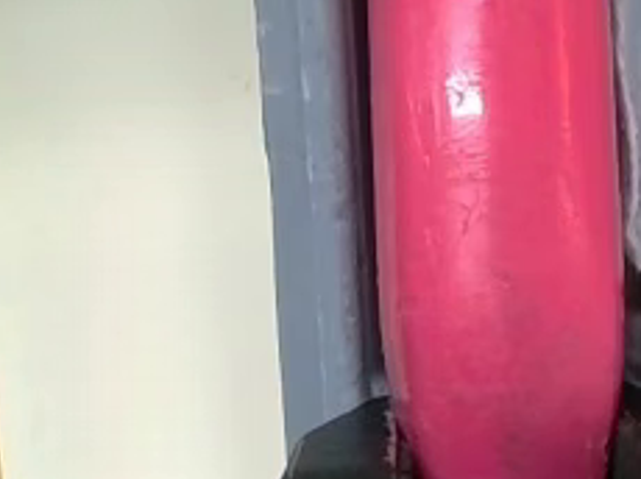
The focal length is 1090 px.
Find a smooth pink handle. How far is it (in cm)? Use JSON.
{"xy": [491, 171], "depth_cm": 8.5}
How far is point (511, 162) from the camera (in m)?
0.085
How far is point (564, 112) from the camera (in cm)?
8.6
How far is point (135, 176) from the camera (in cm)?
12.7
